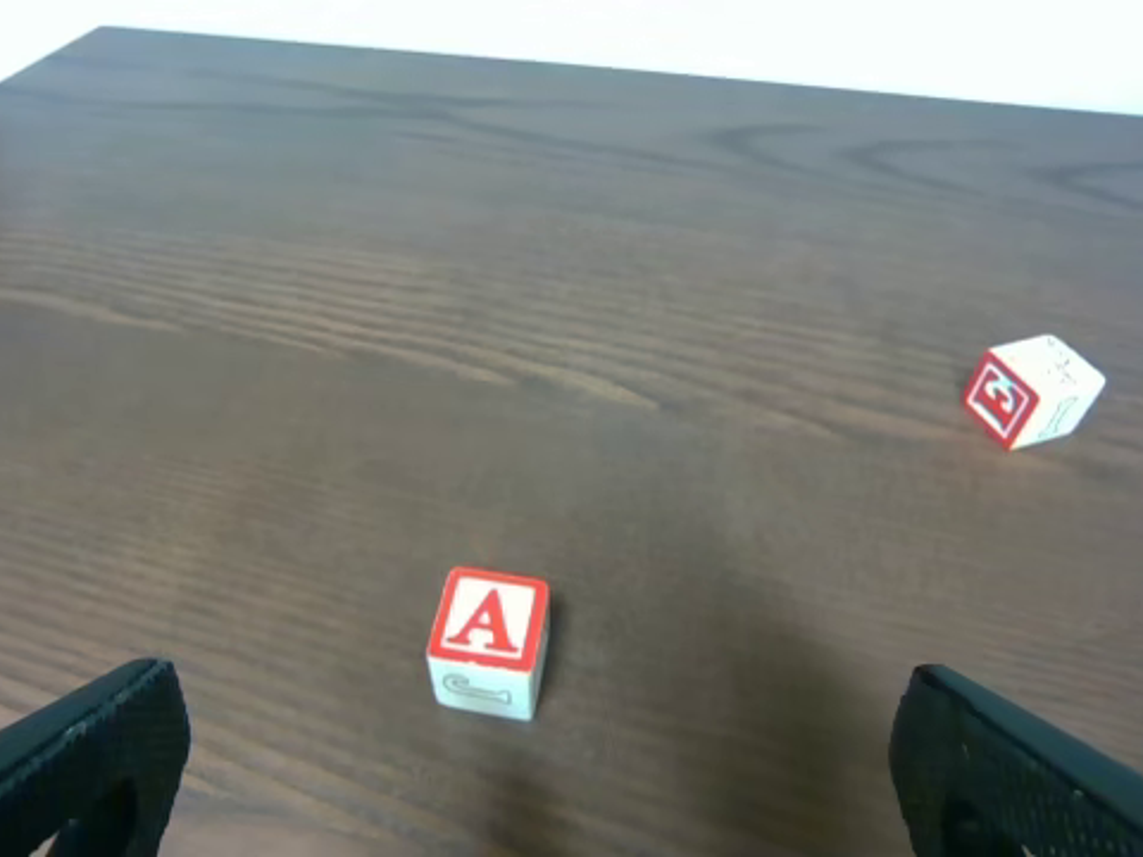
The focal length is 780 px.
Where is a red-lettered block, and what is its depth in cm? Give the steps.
Location: (1034, 391)
Endpoints: (984, 353), (1074, 427)
Apparent size = √((1074 − 984)² + (427 − 353)²) = 117 px
True size ≈ 4.4 cm
Depth = focal length × true size ÷ apparent size = 780 × 4.4 ÷ 117 = 29.3 cm
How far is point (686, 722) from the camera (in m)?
0.229
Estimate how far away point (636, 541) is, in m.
0.274
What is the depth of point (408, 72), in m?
0.560
